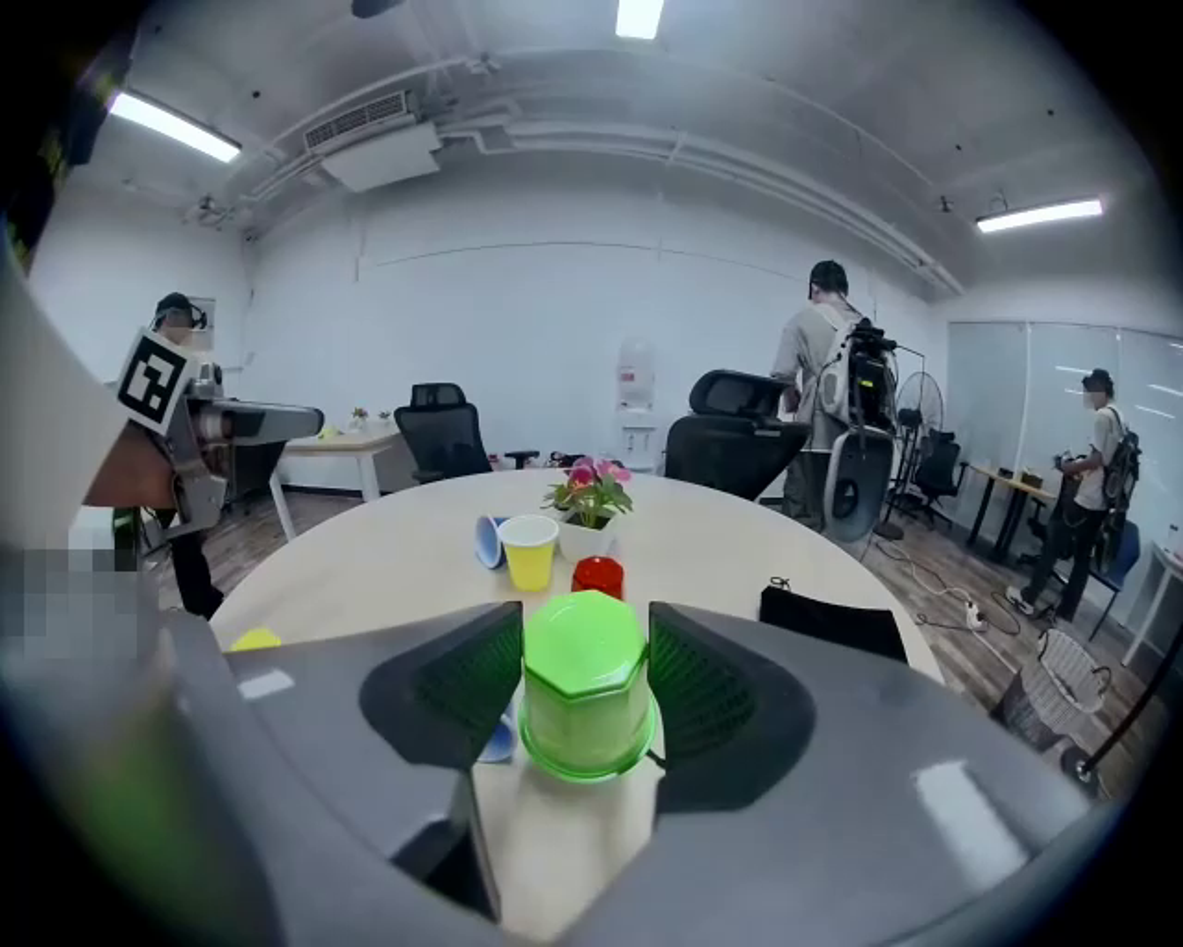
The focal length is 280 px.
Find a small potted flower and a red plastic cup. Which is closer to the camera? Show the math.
Small potted flower: at (592, 487), depth ~ 35.2 cm
Red plastic cup: at (596, 579), depth ~ 23.8 cm
Depths: 23.8 < 35.2
Closer to the camera: red plastic cup
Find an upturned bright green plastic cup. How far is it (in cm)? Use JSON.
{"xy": [586, 705], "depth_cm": 9.0}
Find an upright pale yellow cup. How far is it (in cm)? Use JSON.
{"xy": [531, 550], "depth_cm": 29.8}
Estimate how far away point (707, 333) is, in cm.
201.4
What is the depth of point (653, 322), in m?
1.985
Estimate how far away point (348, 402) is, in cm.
200.4
